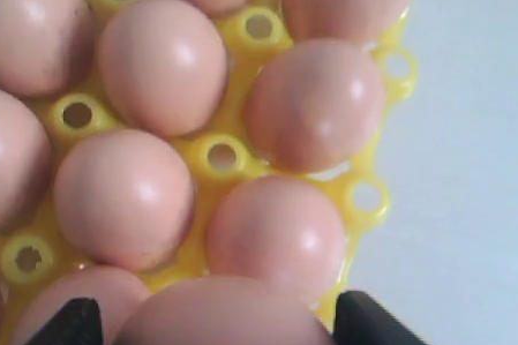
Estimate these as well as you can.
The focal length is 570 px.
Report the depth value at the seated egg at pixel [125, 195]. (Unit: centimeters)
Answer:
15.7 centimeters.
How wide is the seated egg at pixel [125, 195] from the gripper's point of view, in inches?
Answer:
1.6 inches.
